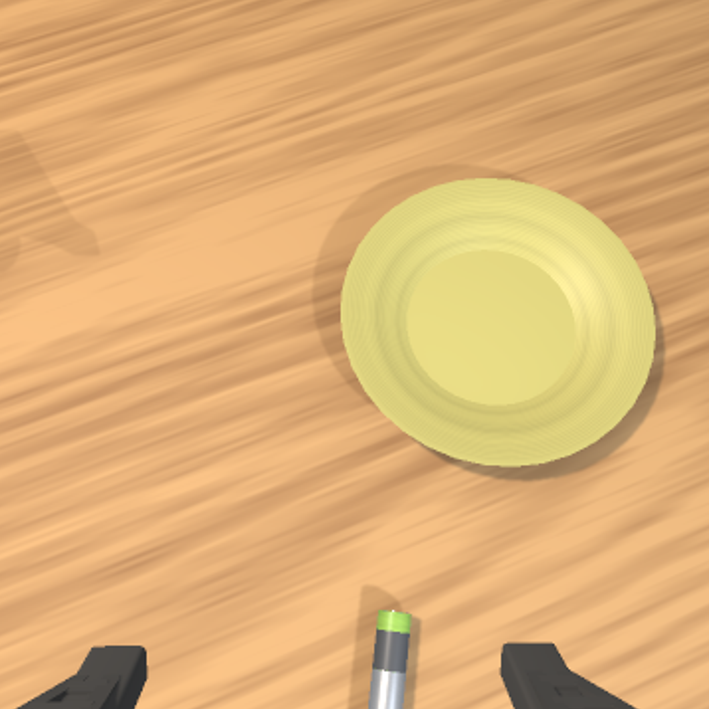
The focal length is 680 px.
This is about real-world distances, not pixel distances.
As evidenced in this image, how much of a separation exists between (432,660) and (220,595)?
0.096 m

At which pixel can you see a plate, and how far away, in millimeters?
[498, 321], 341 millimeters

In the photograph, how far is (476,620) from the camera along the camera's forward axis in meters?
0.292

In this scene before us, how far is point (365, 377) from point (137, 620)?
147 millimetres

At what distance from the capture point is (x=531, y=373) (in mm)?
331

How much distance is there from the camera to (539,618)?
293 millimetres

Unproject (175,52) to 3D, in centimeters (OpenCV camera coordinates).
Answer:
(-10.3, -17.3, 40.4)

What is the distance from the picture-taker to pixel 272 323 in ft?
1.123

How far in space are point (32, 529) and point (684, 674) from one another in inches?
11.54

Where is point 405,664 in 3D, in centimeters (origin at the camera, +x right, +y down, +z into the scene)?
(2.1, 12.8, 27.5)

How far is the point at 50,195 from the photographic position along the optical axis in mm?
367

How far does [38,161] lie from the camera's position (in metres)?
0.375

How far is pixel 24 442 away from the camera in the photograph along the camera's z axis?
317 millimetres

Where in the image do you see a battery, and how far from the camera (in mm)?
[389,678], 270 mm

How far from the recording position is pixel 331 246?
35.9cm
